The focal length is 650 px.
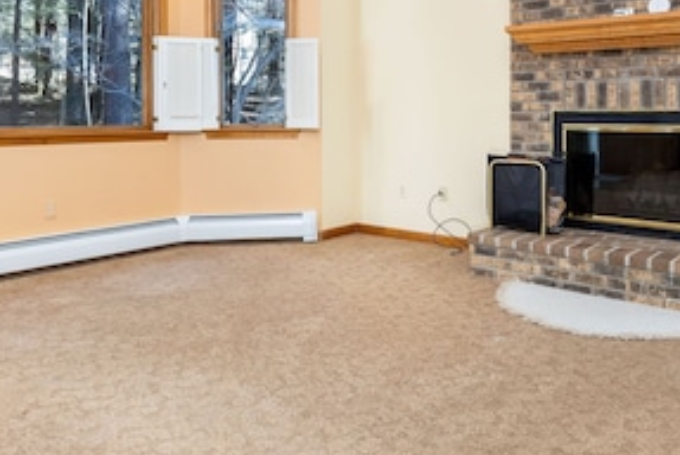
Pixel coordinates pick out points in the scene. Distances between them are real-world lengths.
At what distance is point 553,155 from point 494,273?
867mm

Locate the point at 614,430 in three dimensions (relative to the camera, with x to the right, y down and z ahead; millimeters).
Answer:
(894, 640, 2102)

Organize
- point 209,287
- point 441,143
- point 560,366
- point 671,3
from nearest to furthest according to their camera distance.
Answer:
point 560,366 < point 671,3 < point 209,287 < point 441,143

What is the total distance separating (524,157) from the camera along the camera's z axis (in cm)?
398

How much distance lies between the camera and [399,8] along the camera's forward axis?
16.2 ft

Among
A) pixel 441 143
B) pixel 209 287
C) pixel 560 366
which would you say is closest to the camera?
pixel 560 366

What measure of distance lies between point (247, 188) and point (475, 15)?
7.31 ft

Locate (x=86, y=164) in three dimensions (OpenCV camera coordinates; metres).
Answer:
(-1.73, -0.48, 4.85)

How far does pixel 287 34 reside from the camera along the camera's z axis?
5114mm

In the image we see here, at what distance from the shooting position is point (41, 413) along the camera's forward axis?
2529 millimetres

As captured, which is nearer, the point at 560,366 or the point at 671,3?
the point at 560,366

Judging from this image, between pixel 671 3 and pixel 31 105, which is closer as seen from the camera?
pixel 671 3

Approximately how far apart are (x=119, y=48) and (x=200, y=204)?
4.33 ft

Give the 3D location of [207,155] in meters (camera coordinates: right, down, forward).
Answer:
(-1.00, -0.60, 5.26)

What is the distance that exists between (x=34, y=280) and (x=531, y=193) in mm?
3091

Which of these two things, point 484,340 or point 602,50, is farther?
point 602,50

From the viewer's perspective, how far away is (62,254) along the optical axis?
4.70m

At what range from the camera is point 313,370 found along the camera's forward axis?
2733mm

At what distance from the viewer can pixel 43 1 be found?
465 centimetres

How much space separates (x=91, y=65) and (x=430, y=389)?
12.1 feet

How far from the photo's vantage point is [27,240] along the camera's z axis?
460cm

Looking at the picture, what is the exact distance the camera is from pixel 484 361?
272cm

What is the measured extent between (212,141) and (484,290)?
2.59 meters
